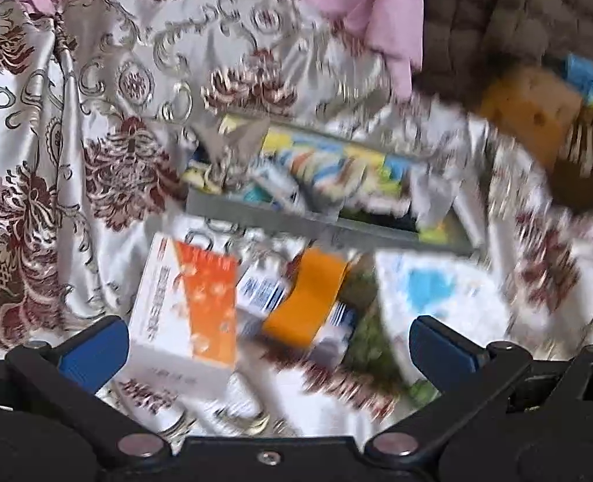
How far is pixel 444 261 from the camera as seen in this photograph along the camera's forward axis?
0.383 meters

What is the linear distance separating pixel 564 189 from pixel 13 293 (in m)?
0.783

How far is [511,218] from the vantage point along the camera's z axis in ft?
1.944

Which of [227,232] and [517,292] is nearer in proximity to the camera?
[227,232]

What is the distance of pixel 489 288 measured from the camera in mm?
360

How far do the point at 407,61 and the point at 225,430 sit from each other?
0.842 m

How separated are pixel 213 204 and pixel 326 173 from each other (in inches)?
5.48

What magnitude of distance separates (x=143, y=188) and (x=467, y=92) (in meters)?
0.759

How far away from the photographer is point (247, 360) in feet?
1.127

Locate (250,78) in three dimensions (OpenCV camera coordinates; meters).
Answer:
(-0.075, -0.269, 0.684)

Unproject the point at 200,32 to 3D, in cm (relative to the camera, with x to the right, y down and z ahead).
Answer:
(-15.6, -34.3, 64.6)

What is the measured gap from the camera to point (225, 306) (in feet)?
1.082

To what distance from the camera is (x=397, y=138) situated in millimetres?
763

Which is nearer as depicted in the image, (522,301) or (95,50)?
(522,301)

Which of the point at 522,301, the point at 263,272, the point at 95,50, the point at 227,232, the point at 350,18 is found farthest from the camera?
the point at 350,18

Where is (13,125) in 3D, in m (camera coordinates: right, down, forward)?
(-0.267, -0.106, 0.338)

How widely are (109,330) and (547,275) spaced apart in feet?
1.890

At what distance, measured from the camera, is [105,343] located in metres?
0.119

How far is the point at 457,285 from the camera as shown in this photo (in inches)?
14.03

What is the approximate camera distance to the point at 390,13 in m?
0.829

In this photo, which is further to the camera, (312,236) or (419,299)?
(312,236)

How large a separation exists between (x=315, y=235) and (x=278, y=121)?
0.859 ft

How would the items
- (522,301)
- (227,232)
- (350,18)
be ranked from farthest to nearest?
(350,18)
(522,301)
(227,232)
